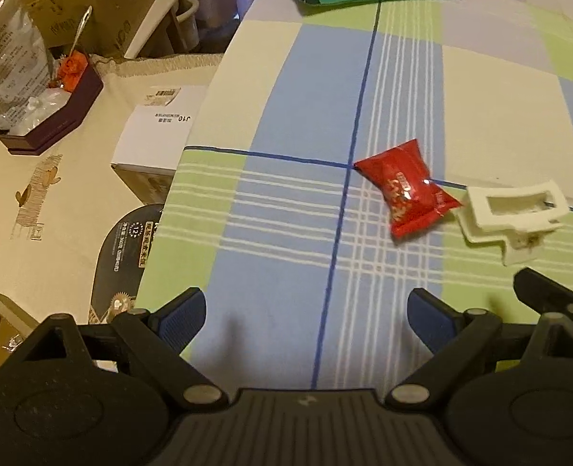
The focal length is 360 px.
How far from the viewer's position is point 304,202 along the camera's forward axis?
240 millimetres

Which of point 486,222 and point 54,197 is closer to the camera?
point 486,222

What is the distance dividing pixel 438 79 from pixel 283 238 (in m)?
0.202

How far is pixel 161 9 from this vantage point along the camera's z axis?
0.927m

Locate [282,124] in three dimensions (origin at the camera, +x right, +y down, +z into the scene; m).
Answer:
(-0.004, -0.084, 0.267)

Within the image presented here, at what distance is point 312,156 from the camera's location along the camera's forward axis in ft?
0.830

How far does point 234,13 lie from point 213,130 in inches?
54.91

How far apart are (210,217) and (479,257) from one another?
0.608 ft

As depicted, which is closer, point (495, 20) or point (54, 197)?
point (495, 20)

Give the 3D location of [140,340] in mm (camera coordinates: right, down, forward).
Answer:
(-38, 28, 83)

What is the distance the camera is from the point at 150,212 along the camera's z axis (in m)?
0.349

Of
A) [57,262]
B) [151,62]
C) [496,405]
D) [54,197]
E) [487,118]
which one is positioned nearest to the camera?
[496,405]

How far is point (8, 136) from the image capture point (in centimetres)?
61.0

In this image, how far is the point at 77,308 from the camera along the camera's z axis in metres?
0.491

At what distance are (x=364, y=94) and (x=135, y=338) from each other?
0.259 metres

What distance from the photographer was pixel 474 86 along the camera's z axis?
273 millimetres

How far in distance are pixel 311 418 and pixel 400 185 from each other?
18.3 centimetres

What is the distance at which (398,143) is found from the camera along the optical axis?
0.253 meters

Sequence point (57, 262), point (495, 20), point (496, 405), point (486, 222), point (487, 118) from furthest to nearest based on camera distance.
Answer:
point (57, 262)
point (495, 20)
point (487, 118)
point (486, 222)
point (496, 405)

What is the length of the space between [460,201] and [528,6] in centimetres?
37.7

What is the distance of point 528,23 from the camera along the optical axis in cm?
31.6

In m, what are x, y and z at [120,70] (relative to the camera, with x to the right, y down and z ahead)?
(-0.403, -0.378, 0.719)

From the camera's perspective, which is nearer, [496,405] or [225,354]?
[496,405]
